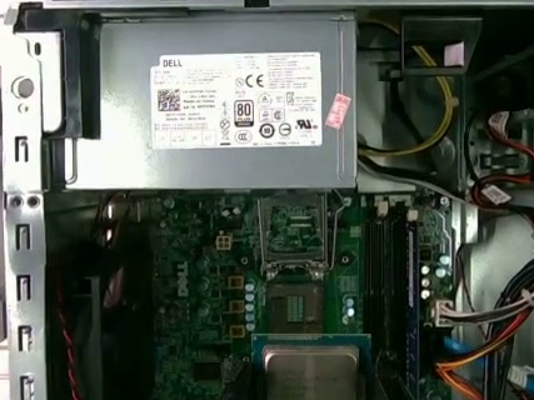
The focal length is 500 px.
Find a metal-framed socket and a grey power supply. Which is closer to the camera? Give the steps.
Metal-framed socket: at (295, 230), depth ~ 36.9 cm
Grey power supply: at (210, 100), depth ~ 22.6 cm
Comparison: 22.6 < 36.9
Closer: grey power supply
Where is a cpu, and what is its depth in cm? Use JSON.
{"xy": [312, 396], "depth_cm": 15.2}
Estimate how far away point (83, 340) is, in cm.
22.8
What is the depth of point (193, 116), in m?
0.226
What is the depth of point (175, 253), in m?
0.371
